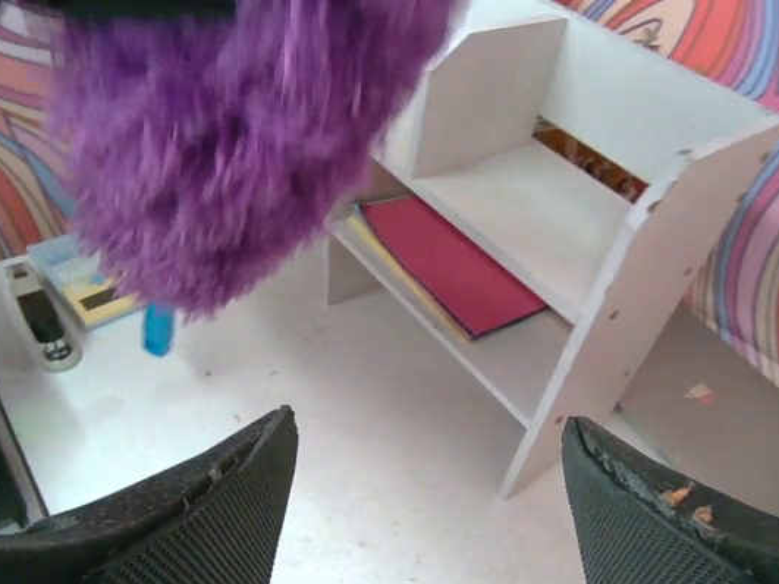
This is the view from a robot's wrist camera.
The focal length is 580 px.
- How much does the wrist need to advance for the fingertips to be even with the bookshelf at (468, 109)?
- Roughly 358 mm.
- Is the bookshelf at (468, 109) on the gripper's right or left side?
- Right.
